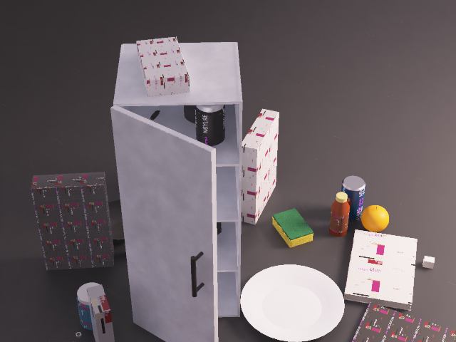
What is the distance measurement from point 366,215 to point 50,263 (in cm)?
87.2

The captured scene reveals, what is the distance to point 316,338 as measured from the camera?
1.990 m

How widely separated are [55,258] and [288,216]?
25.76 inches

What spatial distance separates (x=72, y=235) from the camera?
2.135 meters

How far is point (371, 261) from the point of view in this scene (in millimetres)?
2200

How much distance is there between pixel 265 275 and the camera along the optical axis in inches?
85.19

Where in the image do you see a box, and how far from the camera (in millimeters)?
(73, 220), 2104 millimeters

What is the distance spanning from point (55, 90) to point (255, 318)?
4.180 ft

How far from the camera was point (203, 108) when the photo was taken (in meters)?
1.763

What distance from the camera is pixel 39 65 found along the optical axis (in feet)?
9.965

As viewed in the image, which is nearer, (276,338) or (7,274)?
(276,338)

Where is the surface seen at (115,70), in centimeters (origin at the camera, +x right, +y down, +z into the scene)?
(-41.3, -36.6, 300.9)

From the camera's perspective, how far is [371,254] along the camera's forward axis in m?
2.222

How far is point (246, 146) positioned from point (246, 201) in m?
0.188

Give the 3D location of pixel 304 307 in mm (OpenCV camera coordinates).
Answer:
(195, 348, 2095)

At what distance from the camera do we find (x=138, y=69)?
69.82 inches

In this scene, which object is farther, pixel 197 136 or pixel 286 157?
pixel 286 157

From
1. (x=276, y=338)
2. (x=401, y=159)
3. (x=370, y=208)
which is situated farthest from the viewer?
(x=401, y=159)
